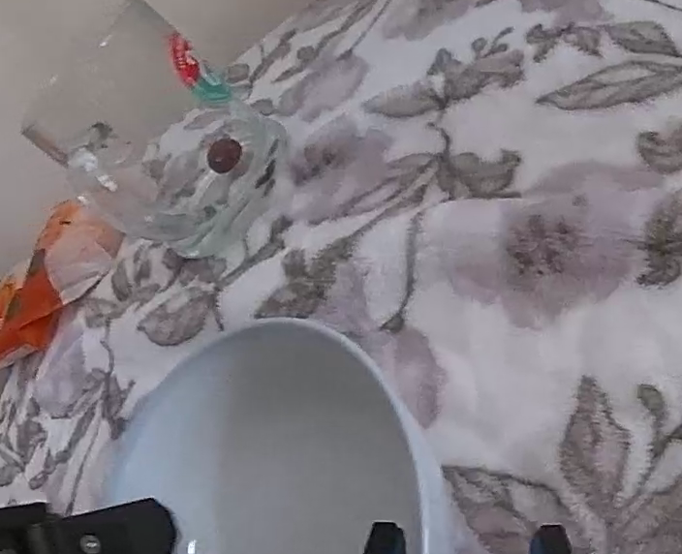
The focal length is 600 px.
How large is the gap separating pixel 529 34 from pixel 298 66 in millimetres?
157

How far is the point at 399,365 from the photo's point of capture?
18.5 cm

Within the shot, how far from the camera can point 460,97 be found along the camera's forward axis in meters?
0.235

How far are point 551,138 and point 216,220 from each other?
157 mm

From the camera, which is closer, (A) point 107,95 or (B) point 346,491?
(B) point 346,491

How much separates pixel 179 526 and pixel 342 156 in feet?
0.548

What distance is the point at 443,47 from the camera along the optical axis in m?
0.265

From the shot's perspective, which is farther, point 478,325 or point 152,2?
point 152,2

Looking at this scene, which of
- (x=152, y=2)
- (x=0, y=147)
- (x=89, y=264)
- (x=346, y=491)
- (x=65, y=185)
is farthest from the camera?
(x=65, y=185)

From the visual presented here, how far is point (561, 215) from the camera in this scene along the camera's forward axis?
173 millimetres

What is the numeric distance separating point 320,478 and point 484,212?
100mm

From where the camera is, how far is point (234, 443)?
167 millimetres

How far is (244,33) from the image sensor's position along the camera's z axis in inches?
17.28

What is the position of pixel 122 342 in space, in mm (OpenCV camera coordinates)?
(-120, 31, 309)

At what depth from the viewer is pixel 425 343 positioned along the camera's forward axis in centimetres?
18.2

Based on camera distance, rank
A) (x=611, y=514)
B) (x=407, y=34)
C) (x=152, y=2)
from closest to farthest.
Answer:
(x=611, y=514)
(x=407, y=34)
(x=152, y=2)

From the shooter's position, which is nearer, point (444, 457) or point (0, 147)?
point (444, 457)

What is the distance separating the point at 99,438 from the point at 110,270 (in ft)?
0.374

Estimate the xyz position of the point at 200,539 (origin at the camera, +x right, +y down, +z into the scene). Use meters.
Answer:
(-0.045, 0.076, 0.164)

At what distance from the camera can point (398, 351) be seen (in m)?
0.188

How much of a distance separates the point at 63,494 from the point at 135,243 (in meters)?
0.152

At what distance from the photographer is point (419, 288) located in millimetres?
194

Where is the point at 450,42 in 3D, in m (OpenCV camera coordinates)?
(0.047, -0.113, 0.264)
